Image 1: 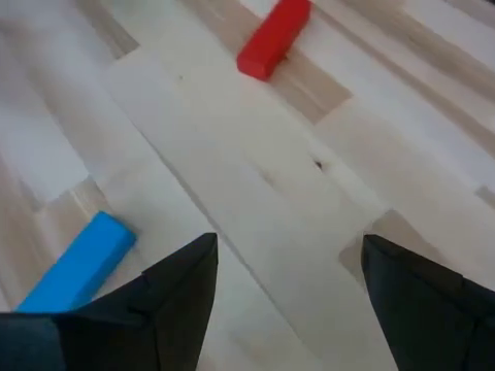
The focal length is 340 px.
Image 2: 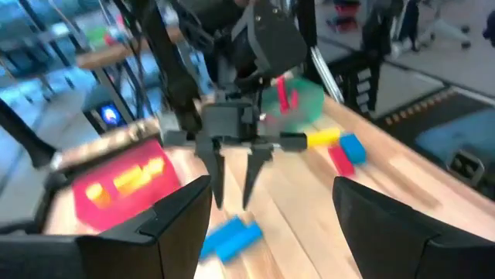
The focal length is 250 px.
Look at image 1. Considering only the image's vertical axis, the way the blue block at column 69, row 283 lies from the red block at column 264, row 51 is down.
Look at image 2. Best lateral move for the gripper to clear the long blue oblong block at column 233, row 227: right.
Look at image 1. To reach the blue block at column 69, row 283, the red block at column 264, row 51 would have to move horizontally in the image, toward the left.
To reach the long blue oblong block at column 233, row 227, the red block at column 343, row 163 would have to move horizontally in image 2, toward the left.
